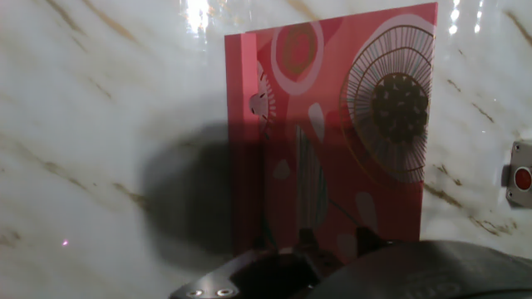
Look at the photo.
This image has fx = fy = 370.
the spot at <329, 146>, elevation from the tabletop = 12 centimetres.
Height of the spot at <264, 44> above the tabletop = 4 centimetres.
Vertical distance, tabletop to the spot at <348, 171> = 14 centimetres.
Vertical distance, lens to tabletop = 40 centimetres.
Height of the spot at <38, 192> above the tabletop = 0 centimetres.
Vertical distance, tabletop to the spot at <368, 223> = 16 centimetres.
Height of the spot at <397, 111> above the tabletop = 18 centimetres.
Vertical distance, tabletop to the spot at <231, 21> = 0 centimetres.
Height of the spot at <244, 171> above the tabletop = 2 centimetres.
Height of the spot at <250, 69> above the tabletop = 3 centimetres.
